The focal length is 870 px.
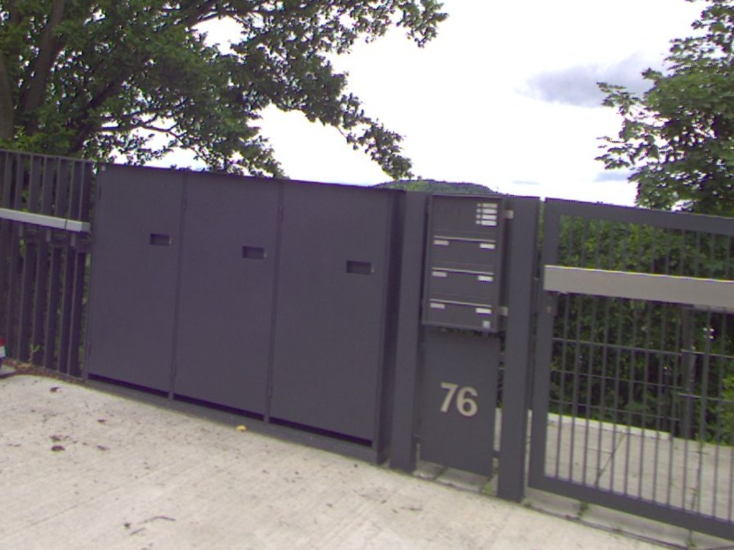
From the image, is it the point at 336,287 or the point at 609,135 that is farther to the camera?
the point at 609,135

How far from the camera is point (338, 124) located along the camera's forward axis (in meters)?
9.50

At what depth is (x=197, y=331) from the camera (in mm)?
5321

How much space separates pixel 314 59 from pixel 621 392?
5349 mm

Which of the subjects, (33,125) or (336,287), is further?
(33,125)

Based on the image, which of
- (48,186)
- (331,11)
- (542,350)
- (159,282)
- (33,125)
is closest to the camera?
(542,350)

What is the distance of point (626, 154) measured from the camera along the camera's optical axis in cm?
1067

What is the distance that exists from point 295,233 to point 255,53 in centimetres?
489

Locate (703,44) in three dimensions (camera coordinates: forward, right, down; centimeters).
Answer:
(1013, 377, -252)

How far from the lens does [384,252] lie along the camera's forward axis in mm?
4850

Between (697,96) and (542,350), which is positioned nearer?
(542,350)

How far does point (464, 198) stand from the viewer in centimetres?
472

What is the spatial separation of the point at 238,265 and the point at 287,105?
4487 mm

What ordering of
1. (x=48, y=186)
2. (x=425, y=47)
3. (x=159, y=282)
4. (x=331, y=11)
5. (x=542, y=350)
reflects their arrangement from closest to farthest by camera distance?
1. (x=542, y=350)
2. (x=159, y=282)
3. (x=48, y=186)
4. (x=331, y=11)
5. (x=425, y=47)

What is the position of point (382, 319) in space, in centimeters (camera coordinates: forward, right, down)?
(489, 7, 23)

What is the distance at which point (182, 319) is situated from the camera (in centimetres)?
539

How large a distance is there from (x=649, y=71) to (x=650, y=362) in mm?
3102

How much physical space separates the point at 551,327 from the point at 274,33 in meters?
5.16

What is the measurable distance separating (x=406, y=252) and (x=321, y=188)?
615 mm

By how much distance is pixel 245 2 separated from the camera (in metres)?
8.77

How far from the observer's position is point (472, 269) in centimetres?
471

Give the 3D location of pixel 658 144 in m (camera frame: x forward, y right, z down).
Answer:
(9.88, 3.18, -1.40)

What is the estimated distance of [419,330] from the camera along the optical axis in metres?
4.87
